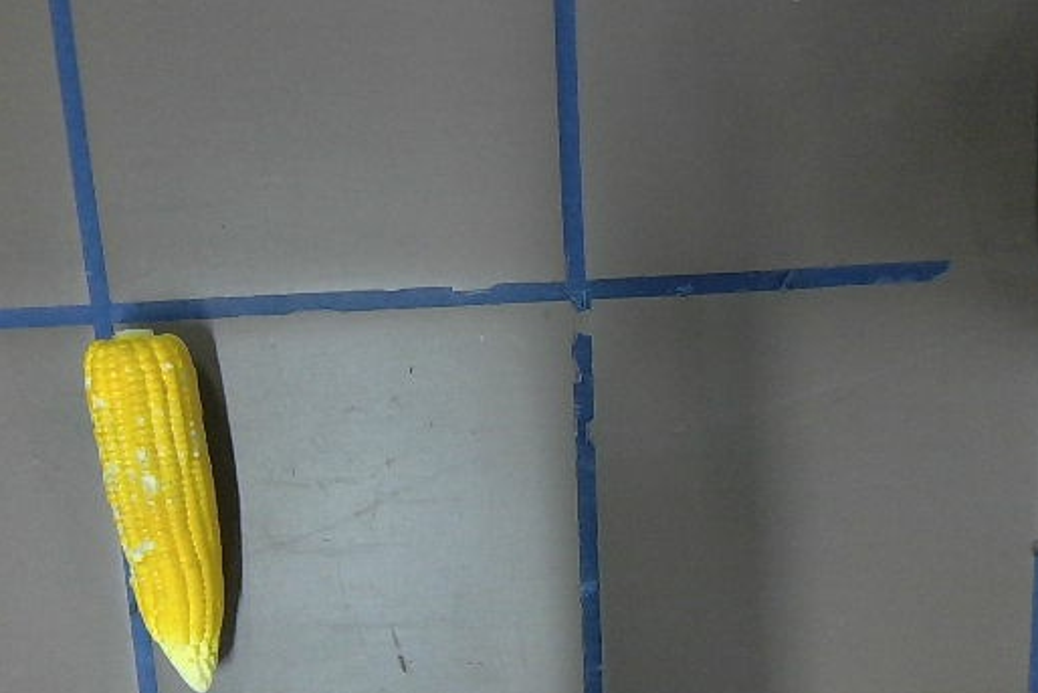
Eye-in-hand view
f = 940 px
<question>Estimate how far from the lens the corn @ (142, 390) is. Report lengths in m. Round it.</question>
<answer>0.43 m</answer>
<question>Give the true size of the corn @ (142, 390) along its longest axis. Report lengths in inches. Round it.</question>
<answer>7 in</answer>
